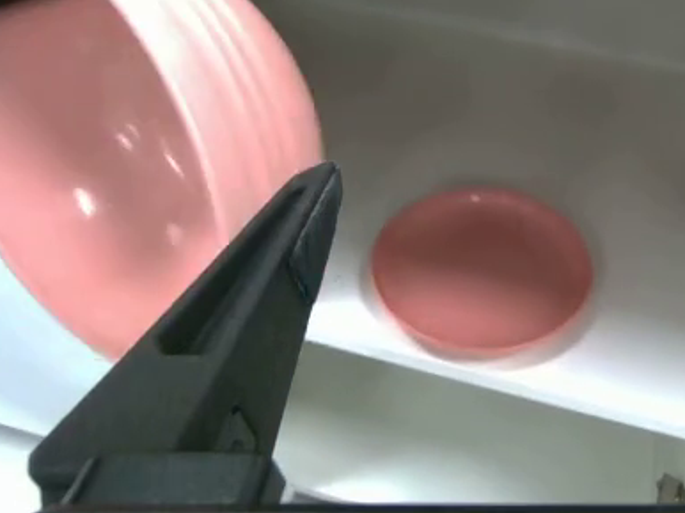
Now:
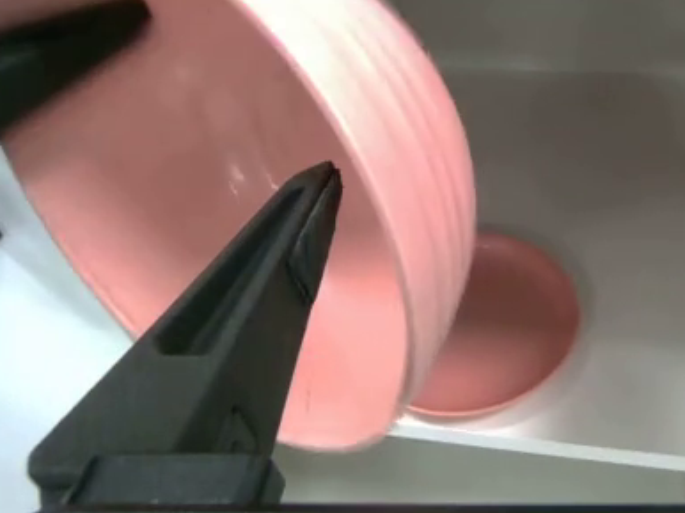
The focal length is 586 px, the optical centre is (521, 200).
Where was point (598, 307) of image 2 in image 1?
[607, 277]
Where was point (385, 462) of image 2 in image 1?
[369, 400]
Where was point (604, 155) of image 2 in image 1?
[626, 138]
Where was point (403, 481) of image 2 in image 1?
[384, 421]
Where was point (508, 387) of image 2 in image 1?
[515, 335]
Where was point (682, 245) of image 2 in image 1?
out of view
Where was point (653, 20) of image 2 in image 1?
out of view
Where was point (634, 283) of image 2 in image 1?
[642, 260]
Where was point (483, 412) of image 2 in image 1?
[489, 354]
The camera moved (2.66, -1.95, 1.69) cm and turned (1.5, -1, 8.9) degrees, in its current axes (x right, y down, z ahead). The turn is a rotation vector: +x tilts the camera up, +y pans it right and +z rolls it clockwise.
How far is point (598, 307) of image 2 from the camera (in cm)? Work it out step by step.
Match in image 1: (607, 277)
Lens distortion: small
With the camera's turn undone = (607, 277) rotated by (-1.5, 1, -8.9) degrees = (630, 278)
Disparity in x = 630 - 598 = 32 px
Pixels from centre = 630 - 521 = 109 px
Depth = (focal length * move right - pixels from centre * move ahead) / disparity = (586 * 2.66 - 109 * 1.69) / 32 = (1558.76 - 184.21) / 32 = 1374.55 / 32 = 43.0 cm
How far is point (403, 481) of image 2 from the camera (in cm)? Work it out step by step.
Match in image 1: (384, 421)
Lens distortion: small
With the camera's turn undone = (384, 421) rotated by (-1.5, 1, -8.9) degrees = (431, 456)
Disparity in x = 431 - 403 = 28 px
Pixels from centre = 431 - 521 = -90 px
Depth = (focal length * move right - pixels from centre * move ahead) / disparity = (586 * 2.66 - (-90) * 1.69) / 28 = (1558.76 - (-152.1)) / 28 = 1710.86 / 28 = 61.1 cm
